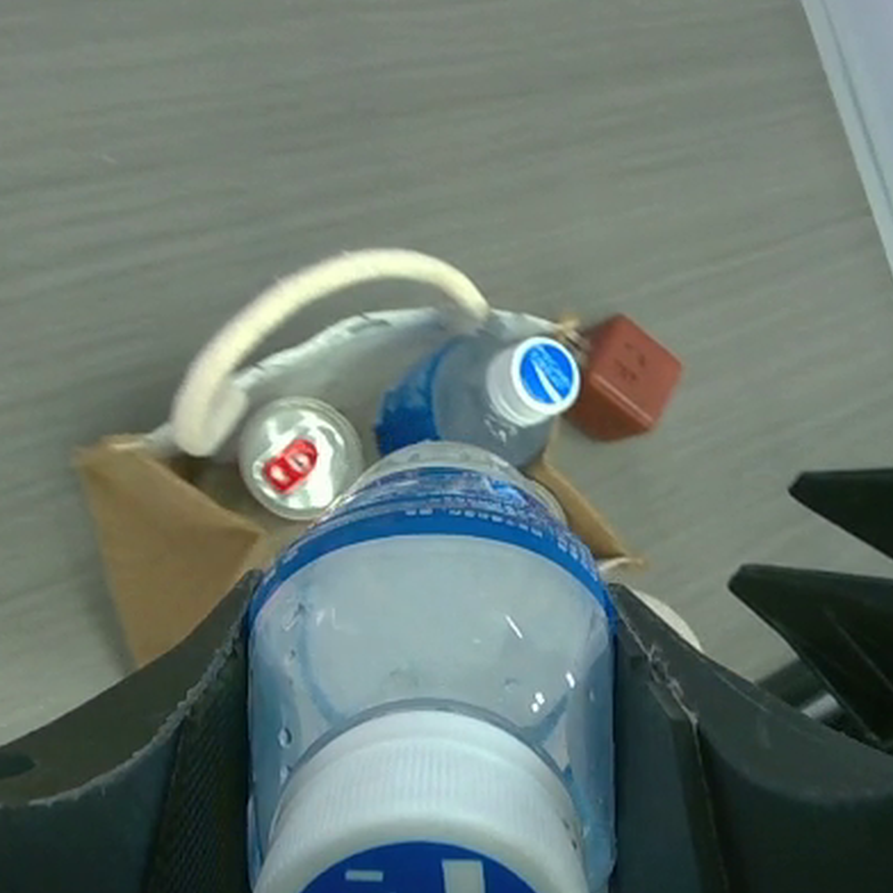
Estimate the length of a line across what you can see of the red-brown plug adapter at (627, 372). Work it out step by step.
Actual size ≈ 7.5 cm
Edges: (618, 441), (635, 321)
Size in the image = √((635 - 618)² + (441 - 321)²) = 121 px
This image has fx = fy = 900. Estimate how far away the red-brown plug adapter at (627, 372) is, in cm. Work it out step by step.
Distance from the camera = focal length · actual size / size in the image = 900 · 7.5 / 121 = 55.8 cm
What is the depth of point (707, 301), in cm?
65.0
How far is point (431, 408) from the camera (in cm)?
36.9
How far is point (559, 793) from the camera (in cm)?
9.2
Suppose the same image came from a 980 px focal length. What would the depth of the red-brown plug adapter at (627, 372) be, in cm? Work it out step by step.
Distance from the camera = focal length · actual size / size in the image = 980 · 7.5 / 121 = 60.7 cm
